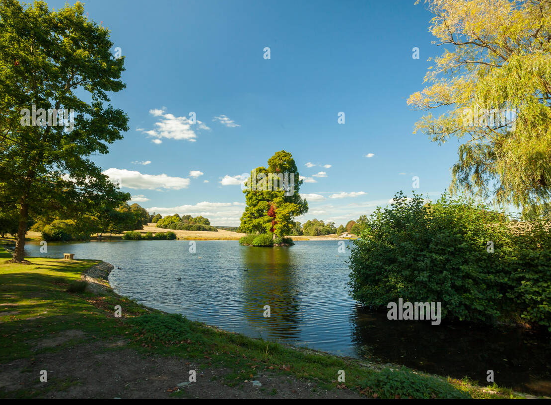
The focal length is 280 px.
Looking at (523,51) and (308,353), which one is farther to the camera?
(523,51)

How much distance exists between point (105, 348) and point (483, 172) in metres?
22.0

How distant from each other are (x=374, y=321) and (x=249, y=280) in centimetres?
1354

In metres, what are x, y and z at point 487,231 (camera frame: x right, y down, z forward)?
(10.34, 1.42, 13.98)

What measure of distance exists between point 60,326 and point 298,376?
318 inches

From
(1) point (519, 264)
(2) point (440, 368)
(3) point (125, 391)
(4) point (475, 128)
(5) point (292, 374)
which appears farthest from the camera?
(4) point (475, 128)

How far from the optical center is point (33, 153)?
1799cm

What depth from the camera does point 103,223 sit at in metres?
20.9

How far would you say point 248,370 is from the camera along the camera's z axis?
6.88 m

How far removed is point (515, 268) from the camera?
13.0 metres

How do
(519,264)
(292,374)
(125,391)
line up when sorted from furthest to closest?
1. (519,264)
2. (292,374)
3. (125,391)

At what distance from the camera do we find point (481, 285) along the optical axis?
43.3 feet

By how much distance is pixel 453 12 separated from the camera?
17.6 m

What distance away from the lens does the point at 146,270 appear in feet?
103

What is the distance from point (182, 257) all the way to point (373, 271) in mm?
38567

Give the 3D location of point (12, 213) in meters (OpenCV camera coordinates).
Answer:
(-18.12, 0.79, 18.62)

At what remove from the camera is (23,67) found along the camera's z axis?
1857cm

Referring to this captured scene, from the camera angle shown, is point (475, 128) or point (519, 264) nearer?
point (519, 264)

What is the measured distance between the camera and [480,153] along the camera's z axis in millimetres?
18377

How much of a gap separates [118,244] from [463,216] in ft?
265

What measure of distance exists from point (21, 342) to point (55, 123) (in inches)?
712

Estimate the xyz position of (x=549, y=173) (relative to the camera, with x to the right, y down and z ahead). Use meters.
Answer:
(13.44, -1.40, 14.17)

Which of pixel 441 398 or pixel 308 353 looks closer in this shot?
pixel 441 398
